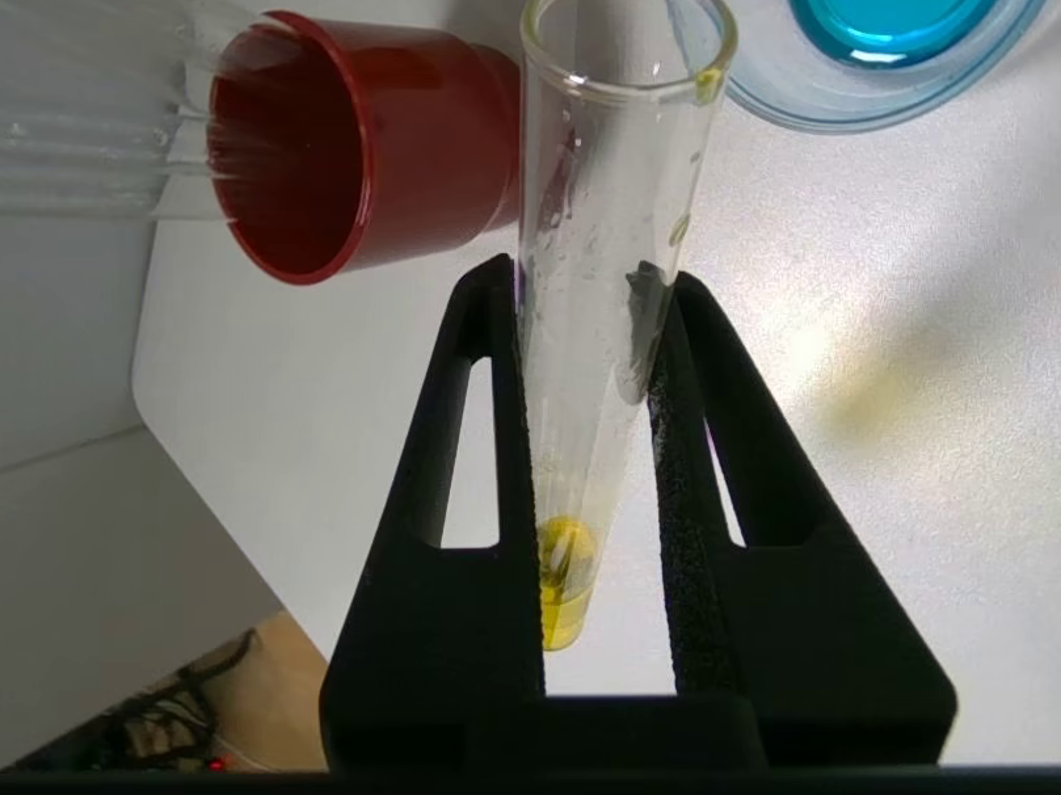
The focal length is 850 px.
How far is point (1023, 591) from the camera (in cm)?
23.1
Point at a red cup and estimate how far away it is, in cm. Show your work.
Location: (365, 110)
Endpoints: (360, 267), (371, 25)
Apparent span = √((371 − 360)² + (267 − 25)²) = 242 px
True span ≈ 7.3 cm
Distance = focal length × true span / apparent span = 850 × 7.3 / 242 = 25.6 cm
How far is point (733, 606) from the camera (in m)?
0.075
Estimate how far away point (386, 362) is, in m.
0.391
